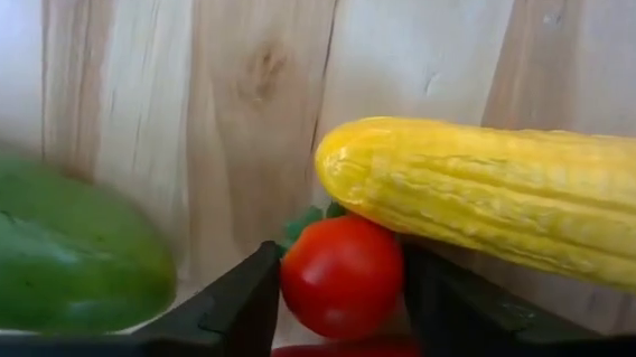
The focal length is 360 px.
The distance between the lens and the tomato at 342,265 is 0.084 meters.
Measured across, the tomato at 342,265 comes to 0.030 meters.
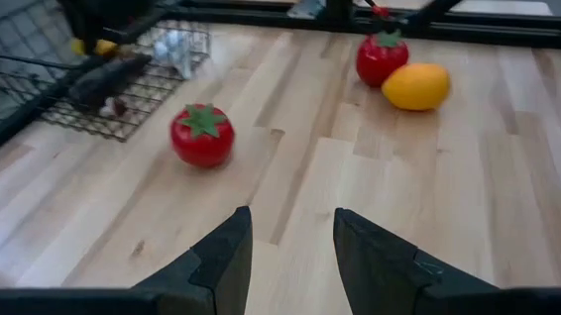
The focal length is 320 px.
The distance between the lens and the large tomato at 200,128 is 0.329 meters.
Measured across, the large tomato at 200,128 comes to 0.066 meters.
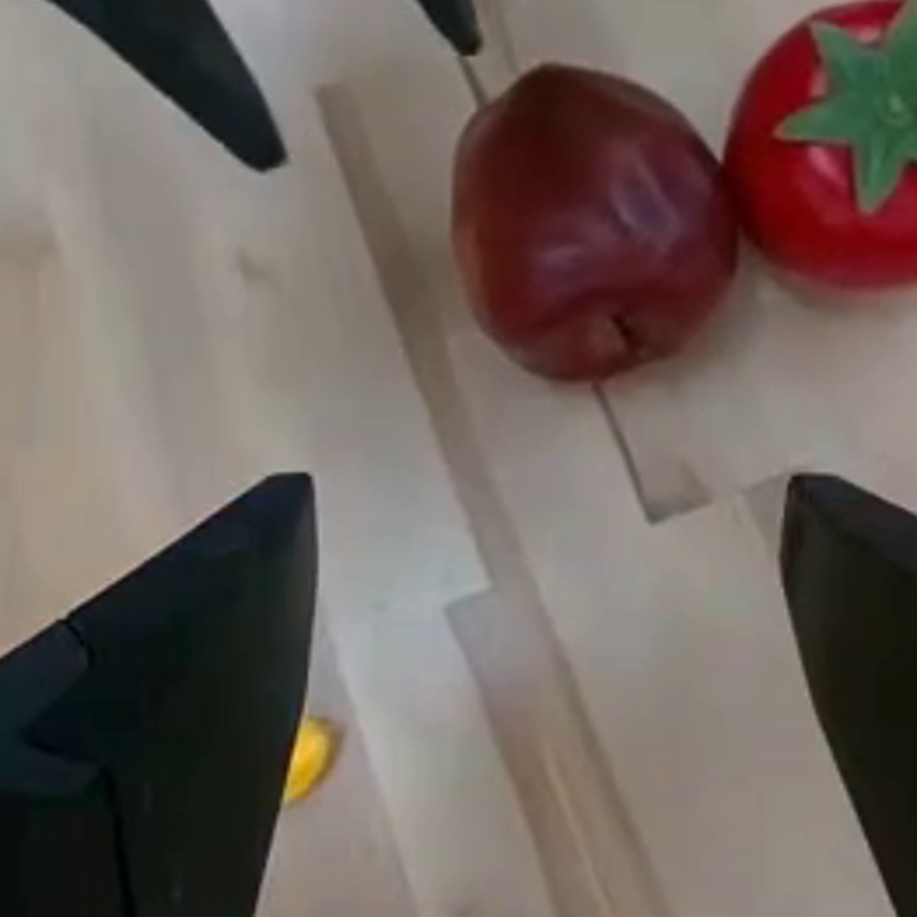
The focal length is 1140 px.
The distance between the lens and the apple is 0.251 meters.
Measured across, the apple comes to 0.066 meters.
